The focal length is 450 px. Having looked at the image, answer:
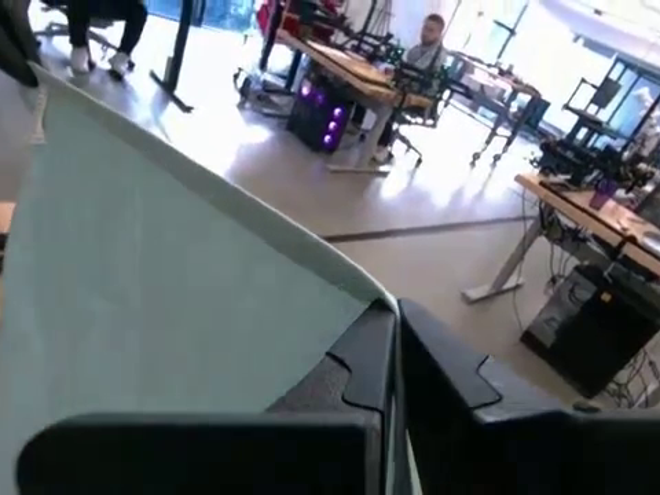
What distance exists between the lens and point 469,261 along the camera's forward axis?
2993 mm

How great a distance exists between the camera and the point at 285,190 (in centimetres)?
308.5

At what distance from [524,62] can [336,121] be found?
94.80 inches

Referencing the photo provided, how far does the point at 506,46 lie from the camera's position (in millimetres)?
4800

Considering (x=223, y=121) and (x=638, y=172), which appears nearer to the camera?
(x=638, y=172)

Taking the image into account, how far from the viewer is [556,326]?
7.453ft

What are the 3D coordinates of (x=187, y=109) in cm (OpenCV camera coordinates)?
(-116.3, -113.9, 376.9)

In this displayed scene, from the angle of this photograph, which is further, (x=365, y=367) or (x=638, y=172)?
(x=638, y=172)

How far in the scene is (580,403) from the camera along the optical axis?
2087mm

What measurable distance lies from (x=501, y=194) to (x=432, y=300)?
8.463 feet

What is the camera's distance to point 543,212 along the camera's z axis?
7.565 ft

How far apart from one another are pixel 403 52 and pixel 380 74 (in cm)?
39.9

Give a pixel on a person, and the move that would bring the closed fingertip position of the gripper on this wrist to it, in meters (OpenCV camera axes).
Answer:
(435, 30), offset (0.935, -1.977, 3.853)

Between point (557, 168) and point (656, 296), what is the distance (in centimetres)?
83.6

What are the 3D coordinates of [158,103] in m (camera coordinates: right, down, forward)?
(-1.376, -1.163, 3.714)

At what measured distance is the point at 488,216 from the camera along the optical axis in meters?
3.877

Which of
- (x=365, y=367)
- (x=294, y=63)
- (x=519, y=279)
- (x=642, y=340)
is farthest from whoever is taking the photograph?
(x=294, y=63)

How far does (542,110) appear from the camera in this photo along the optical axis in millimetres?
4538
